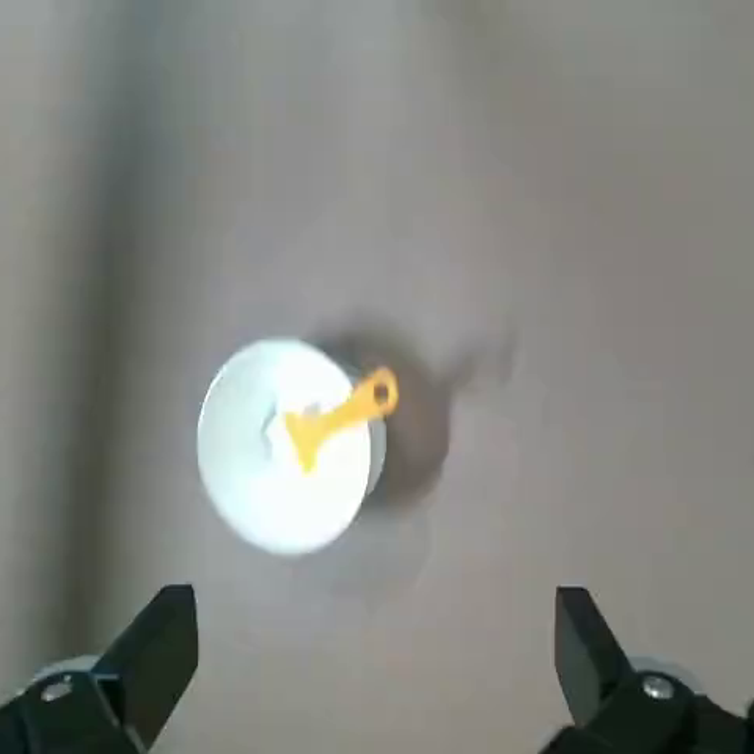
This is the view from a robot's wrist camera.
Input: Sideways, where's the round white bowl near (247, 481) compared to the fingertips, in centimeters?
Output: left 9.7 centimeters
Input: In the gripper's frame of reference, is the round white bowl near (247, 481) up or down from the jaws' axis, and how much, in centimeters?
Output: down 3.5 centimeters
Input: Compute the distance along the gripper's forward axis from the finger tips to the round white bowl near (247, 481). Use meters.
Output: 0.223 meters
